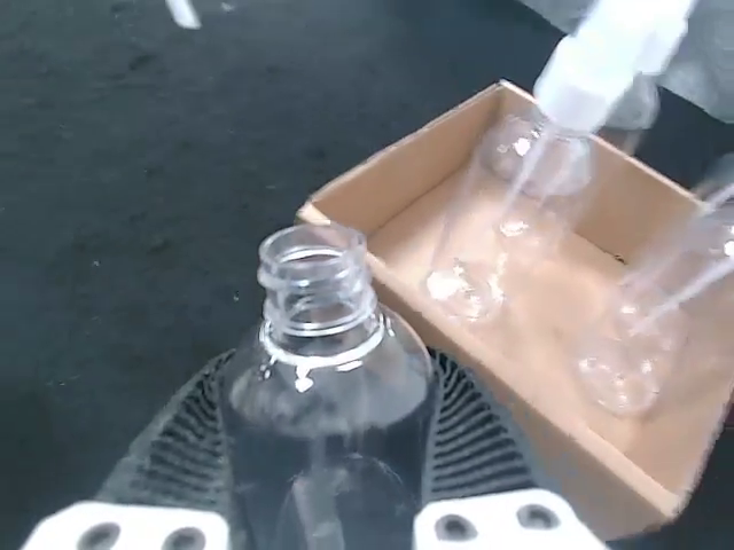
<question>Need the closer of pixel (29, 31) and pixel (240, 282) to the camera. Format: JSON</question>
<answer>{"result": "pixel (240, 282)"}</answer>
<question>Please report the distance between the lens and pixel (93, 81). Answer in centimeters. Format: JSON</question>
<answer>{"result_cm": 28.8}</answer>
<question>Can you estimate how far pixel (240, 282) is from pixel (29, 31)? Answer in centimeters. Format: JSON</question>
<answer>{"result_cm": 21.9}</answer>
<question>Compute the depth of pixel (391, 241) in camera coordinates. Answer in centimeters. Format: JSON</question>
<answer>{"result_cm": 25.7}</answer>
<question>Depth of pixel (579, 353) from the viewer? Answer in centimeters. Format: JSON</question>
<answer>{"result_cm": 23.4}</answer>
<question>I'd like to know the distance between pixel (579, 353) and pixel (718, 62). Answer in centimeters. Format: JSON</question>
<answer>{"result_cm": 27.9}</answer>
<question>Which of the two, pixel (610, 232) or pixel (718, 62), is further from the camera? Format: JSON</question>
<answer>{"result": "pixel (718, 62)"}</answer>
